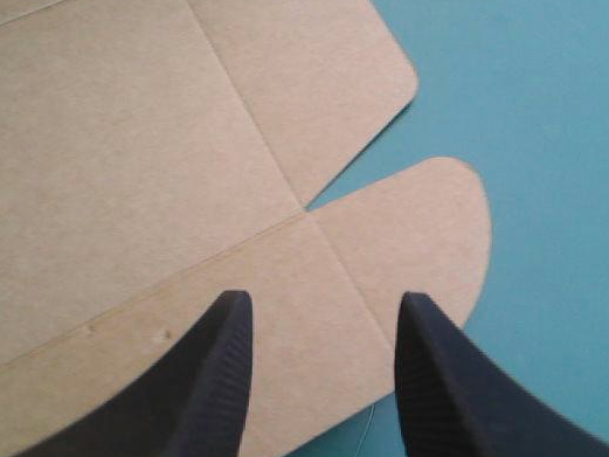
The spot at pixel x=378, y=327 has a depth from the camera of 0.29 metres.
The real-world distance between the spot at pixel x=378, y=327 and the spot at pixel x=322, y=333 is approximately 0.03 metres.
Between the spot at pixel x=393, y=177 and the spot at pixel x=485, y=417, the greater distance from the camera belongs to the spot at pixel x=393, y=177.
